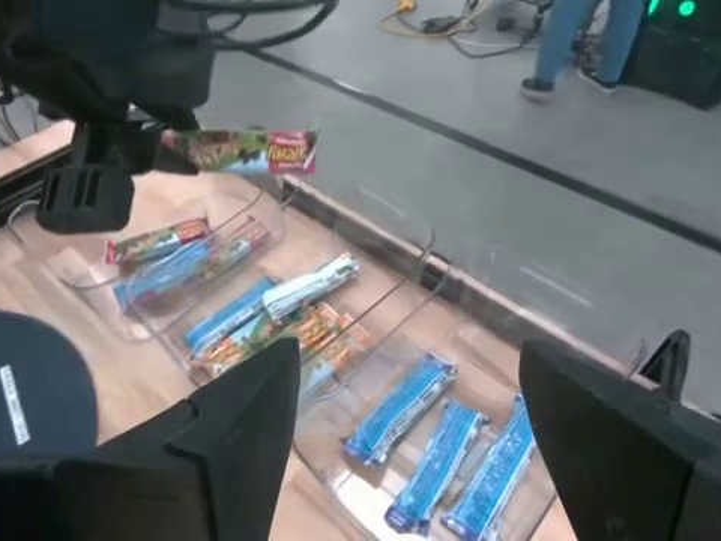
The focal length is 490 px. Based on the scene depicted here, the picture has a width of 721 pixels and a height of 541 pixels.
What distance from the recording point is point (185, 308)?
0.542 metres

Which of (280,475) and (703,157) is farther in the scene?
(703,157)

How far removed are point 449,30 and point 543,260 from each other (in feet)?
6.434

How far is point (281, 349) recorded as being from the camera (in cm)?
9.8

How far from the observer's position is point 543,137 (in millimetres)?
2261

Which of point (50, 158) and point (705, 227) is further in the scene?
point (705, 227)

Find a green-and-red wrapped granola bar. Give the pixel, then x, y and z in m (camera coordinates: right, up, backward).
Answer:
(241, 148), at (-0.090, 0.092, -0.369)

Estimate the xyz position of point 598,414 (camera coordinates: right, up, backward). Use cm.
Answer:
(3.8, -2.3, -7.6)

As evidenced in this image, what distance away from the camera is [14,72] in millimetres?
241

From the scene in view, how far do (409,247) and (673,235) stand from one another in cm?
168.1

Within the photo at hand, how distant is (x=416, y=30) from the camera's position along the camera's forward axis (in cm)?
307.1

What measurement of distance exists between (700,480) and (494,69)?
2972 mm

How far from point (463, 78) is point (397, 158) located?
2.648 ft

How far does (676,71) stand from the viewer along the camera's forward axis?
2395mm

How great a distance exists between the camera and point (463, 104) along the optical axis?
2468mm

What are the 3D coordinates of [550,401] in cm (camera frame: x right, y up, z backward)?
(3.6, -2.5, -9.1)

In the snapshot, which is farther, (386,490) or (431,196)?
(431,196)

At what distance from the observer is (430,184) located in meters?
2.058
